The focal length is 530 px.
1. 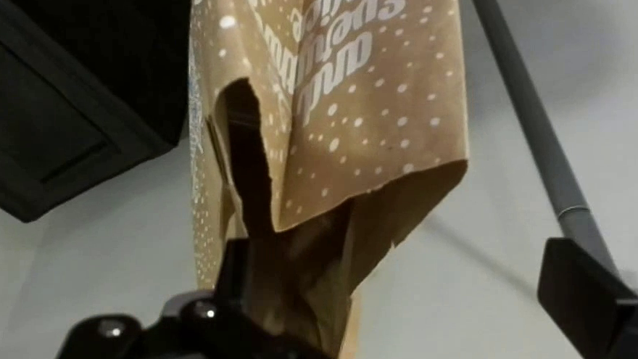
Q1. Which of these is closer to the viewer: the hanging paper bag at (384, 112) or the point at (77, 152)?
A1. The hanging paper bag at (384, 112), by the look of it.

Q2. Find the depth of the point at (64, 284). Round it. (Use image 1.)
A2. Somewhere near 133 centimeters.

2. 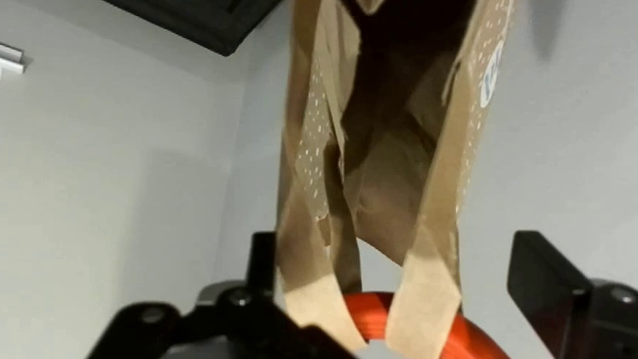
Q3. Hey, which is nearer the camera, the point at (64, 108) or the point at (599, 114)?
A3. Looks like the point at (599, 114).

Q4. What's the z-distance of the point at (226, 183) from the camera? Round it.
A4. The depth is 154 centimeters.

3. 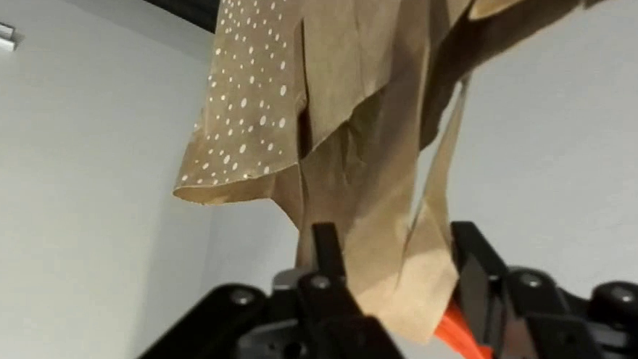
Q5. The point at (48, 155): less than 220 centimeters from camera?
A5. Yes

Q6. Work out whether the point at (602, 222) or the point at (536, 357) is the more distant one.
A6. The point at (602, 222) sits farther back.

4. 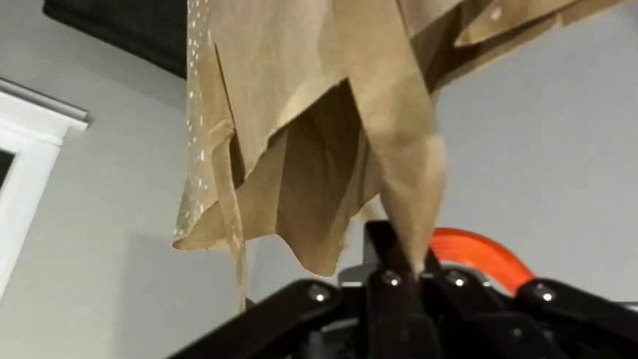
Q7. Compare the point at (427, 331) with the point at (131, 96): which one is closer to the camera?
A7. The point at (427, 331) is the nearer one.

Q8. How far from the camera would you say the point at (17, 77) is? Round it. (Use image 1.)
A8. The point at (17, 77) sits about 104 centimeters away.

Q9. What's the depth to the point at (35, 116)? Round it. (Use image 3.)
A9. 129 centimeters from the camera.

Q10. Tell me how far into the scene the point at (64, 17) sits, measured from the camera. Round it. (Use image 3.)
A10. The camera is 135 centimeters from the point at (64, 17).

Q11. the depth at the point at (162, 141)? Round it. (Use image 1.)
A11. It's roughly 113 centimeters from the lens.

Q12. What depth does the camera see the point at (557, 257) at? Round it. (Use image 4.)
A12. It's roughly 72 centimeters from the lens.

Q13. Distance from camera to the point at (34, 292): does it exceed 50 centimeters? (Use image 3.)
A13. Yes

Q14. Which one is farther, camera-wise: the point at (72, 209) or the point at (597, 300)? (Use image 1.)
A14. The point at (72, 209).

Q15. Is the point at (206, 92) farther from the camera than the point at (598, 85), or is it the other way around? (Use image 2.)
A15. The point at (206, 92) is deeper.

